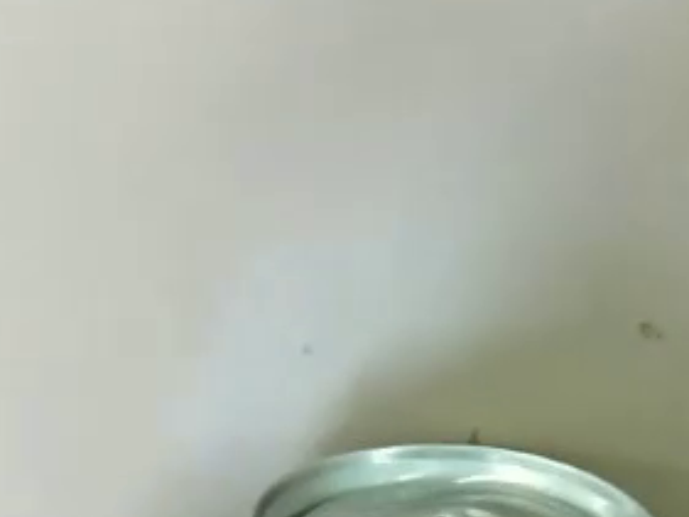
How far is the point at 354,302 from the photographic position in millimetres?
143

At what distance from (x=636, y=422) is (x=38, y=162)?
11.3 centimetres

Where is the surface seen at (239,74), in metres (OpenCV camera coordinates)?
(-0.017, -0.030, 0.144)

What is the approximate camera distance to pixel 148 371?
154 millimetres

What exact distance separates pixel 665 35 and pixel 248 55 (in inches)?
2.58

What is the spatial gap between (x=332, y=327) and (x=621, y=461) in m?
0.051

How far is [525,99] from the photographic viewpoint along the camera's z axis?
0.435 ft

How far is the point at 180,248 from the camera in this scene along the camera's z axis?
0.150 meters

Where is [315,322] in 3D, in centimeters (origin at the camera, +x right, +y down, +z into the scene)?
(-0.5, 1.0, 14.5)

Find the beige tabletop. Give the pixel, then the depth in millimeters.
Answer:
[383,138], 139 millimeters

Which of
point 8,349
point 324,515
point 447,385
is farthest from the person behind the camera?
point 8,349

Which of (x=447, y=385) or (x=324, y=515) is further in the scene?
(x=447, y=385)

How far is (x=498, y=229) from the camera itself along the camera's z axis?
0.136 m

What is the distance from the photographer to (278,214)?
14.5cm

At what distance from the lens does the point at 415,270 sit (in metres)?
0.140

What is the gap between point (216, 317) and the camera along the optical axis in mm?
150

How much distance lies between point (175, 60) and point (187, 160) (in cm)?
1.7

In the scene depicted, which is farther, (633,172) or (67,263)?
(67,263)
